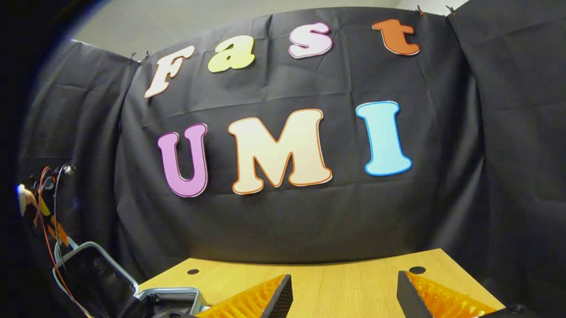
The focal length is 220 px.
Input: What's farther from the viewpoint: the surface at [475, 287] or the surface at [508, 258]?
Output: the surface at [508, 258]
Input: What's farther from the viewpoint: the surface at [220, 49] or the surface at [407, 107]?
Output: the surface at [220, 49]
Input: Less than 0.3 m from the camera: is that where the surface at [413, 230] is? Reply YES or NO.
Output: NO
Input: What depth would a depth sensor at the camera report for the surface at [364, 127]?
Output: 0.777 m
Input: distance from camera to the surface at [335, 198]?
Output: 0.728 m
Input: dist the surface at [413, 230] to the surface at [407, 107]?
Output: 0.562 m
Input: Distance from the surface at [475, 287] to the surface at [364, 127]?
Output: 0.724 m
